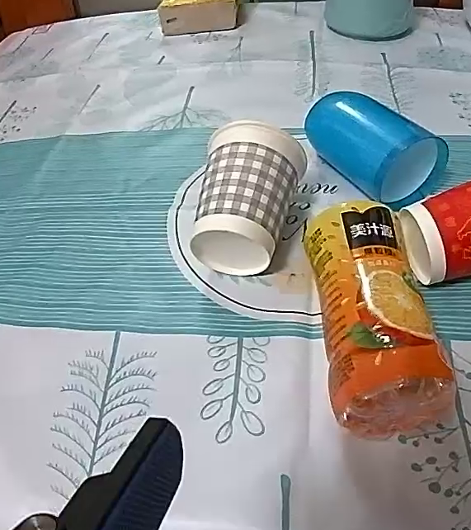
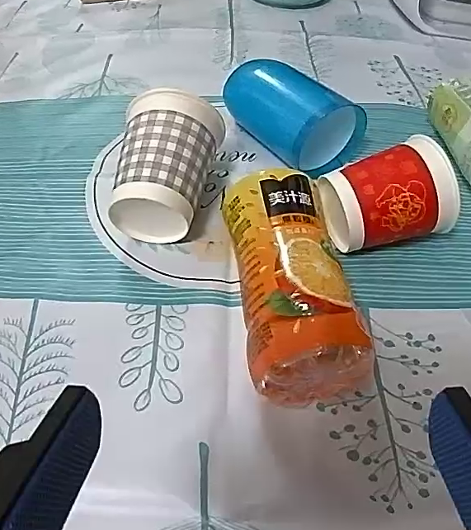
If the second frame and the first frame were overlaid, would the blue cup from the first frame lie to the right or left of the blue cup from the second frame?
right
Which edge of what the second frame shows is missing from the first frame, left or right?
right
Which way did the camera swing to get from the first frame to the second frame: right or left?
right
